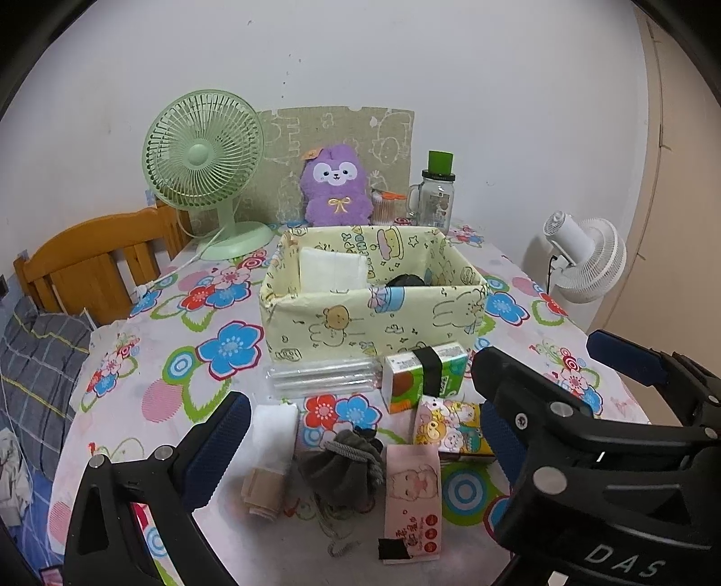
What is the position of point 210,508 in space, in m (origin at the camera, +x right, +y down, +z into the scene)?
(-0.121, 0.152, 0.154)

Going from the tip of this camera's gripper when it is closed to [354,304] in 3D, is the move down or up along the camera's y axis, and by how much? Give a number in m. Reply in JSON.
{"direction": "up", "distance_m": 0.043}

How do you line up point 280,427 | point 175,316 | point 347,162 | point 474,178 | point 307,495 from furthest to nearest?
point 474,178, point 347,162, point 175,316, point 280,427, point 307,495

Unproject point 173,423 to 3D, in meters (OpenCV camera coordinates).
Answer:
(-0.187, 0.106, 0.211)

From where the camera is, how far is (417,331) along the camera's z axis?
239 millimetres

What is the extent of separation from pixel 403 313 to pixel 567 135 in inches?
36.04

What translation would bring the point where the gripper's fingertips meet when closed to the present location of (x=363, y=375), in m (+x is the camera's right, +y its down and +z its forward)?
(0.000, 0.019, 0.114)

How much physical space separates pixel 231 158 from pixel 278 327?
330 millimetres

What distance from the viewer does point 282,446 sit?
19.2 cm

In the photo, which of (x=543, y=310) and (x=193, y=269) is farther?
(x=193, y=269)

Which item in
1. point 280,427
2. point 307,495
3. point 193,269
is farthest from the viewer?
point 193,269

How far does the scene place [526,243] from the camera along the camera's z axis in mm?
790

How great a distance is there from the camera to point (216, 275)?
1.436ft

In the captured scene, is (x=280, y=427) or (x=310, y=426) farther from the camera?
(x=310, y=426)

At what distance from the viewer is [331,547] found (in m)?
0.143

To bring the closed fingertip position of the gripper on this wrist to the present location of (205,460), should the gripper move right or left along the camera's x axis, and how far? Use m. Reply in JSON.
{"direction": "left", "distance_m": 0.051}

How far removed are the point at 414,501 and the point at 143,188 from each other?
2.725 ft

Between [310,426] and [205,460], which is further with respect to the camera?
[310,426]

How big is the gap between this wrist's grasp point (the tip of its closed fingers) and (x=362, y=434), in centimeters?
8.5

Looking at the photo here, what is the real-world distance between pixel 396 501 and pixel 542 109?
3.154ft

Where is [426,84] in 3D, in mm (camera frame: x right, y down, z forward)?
(150, -553, 480)

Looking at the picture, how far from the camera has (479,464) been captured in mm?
194

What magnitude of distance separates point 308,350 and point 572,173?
1003 mm

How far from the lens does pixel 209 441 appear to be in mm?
75

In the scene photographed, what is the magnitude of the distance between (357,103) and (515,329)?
573 millimetres

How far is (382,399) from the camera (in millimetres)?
254

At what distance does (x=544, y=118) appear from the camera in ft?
1.755
